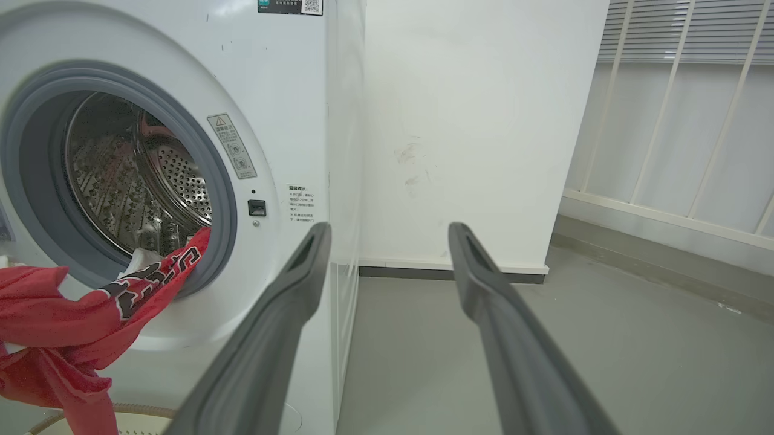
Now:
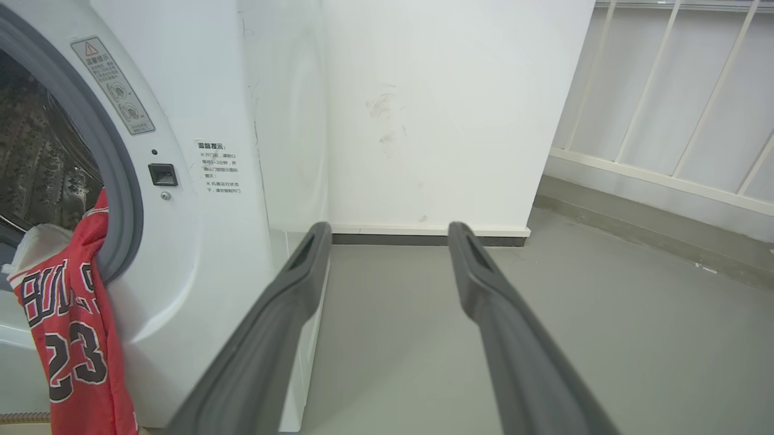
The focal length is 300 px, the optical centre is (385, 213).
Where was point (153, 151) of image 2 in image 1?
[253, 191]
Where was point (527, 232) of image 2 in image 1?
[546, 269]
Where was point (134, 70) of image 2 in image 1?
[251, 136]
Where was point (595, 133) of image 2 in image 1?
[609, 176]
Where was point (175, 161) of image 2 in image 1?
[267, 198]
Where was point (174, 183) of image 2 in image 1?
[264, 214]
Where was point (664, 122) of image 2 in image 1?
[675, 166]
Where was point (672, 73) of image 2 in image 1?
[678, 120]
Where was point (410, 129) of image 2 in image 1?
[433, 174]
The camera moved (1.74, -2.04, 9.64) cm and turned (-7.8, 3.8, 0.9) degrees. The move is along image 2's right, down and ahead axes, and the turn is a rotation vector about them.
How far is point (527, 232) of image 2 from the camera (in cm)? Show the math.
Match in image 1: (546, 269)
Lens distortion: small
With the camera's turn undone = (546, 269) rotated by (7.8, -3.8, -0.9) degrees = (520, 224)
Shift in y = 224 − 232 = -8 px, too small to triangulate
Depth ≈ 105.2 cm
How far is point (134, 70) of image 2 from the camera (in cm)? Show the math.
Match in image 1: (251, 136)
Lens distortion: too large to triangulate
Depth ≈ 23.3 cm
